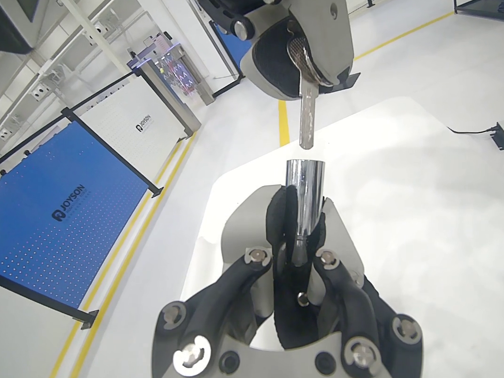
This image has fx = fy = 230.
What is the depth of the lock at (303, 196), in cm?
11.8
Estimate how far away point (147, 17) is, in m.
4.124
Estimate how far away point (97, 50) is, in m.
4.265
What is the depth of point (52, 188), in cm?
169.8
